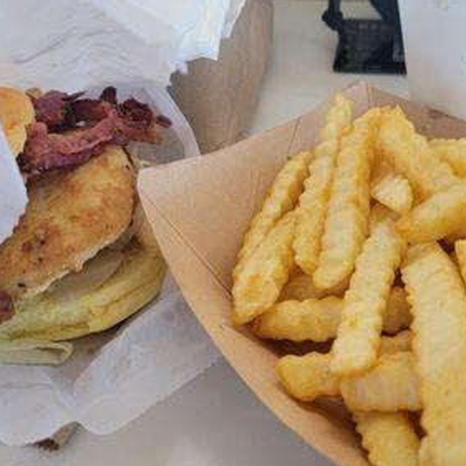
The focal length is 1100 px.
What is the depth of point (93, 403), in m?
0.38
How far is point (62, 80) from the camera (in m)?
0.44
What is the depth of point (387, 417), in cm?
32.5
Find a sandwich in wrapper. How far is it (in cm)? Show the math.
Pixel: (58, 233)
Opposite edges: (12, 362), (115, 90)
Span in pixels = √((115 - 12)² + (362 - 90)²) = 291 px
Physical span ≈ 10.7 cm
Distance from the camera = focal length · physical span / span in pixels = 1100 · 10.7 / 291 = 40.4 cm
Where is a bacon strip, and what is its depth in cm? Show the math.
Pixel: (83, 128)
Opposite edges: (24, 146), (166, 118)
Span in pixels = √((166 - 24)² + (146 - 118)²) = 145 px
Physical span ≈ 5.7 cm
Distance from the camera = focal length · physical span / span in pixels = 1100 · 5.7 / 145 = 43.2 cm
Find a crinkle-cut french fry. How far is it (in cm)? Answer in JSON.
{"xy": [455, 392], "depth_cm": 29.9}
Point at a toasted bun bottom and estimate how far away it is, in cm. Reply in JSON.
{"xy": [67, 309], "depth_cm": 40.0}
